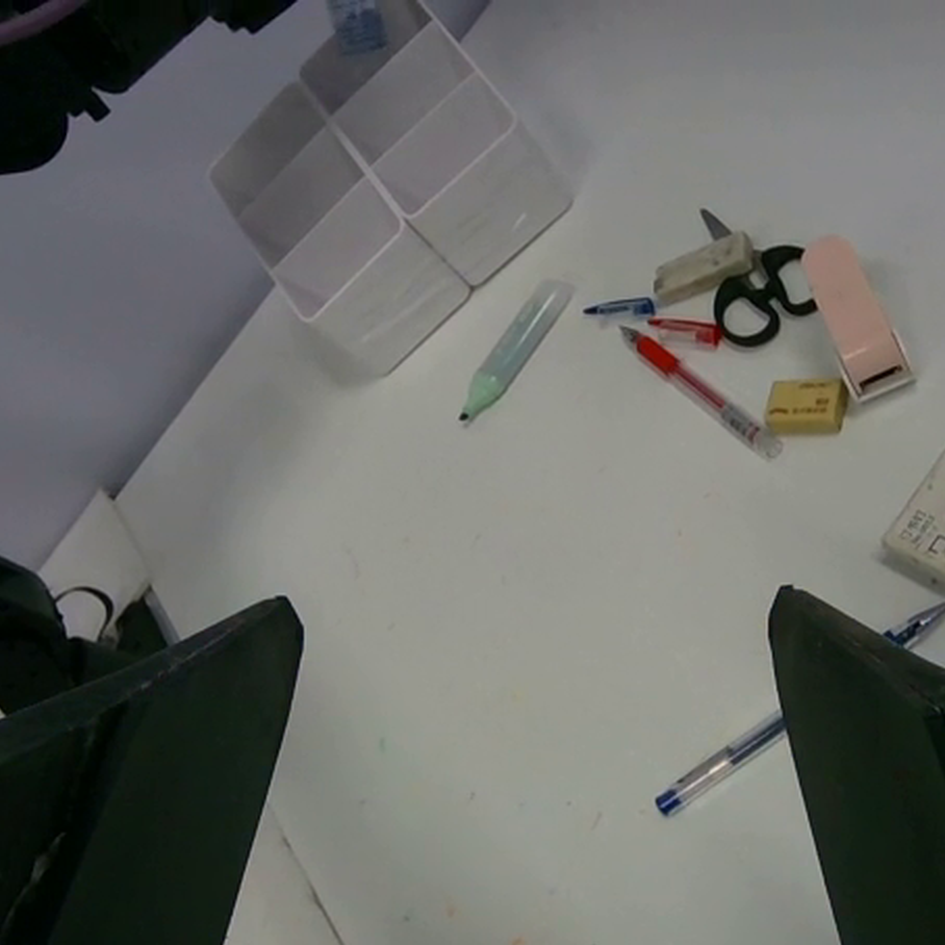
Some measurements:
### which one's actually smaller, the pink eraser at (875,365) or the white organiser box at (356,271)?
the pink eraser

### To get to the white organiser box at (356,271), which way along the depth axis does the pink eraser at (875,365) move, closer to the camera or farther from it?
farther

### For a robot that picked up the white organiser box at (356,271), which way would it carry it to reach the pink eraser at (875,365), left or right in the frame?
right

